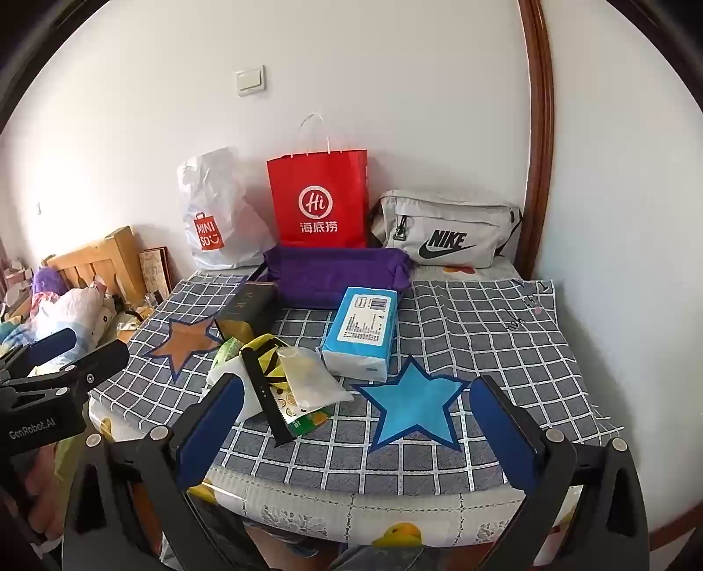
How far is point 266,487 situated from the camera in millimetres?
249

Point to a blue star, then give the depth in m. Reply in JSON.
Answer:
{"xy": [413, 406], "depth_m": 0.337}

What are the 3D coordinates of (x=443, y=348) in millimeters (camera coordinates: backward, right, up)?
(-418, 139, -80)

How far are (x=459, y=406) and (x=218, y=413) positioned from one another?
0.328m

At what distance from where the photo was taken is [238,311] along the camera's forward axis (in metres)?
0.432

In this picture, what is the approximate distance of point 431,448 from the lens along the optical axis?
28.5 centimetres

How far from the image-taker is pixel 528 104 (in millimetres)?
504

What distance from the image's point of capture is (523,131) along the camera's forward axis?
0.555 metres

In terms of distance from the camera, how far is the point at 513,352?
400 mm

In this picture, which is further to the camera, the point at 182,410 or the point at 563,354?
the point at 563,354

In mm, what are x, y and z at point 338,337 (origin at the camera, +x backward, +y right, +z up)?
(-381, -27, -54)

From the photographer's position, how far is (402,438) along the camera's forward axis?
299 millimetres

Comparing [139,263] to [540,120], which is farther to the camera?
[139,263]

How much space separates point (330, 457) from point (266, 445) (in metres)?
0.085

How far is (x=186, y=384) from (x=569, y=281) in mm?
860

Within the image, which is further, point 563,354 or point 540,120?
point 540,120

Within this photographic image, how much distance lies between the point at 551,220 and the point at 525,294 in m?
0.273

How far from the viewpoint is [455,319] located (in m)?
0.485
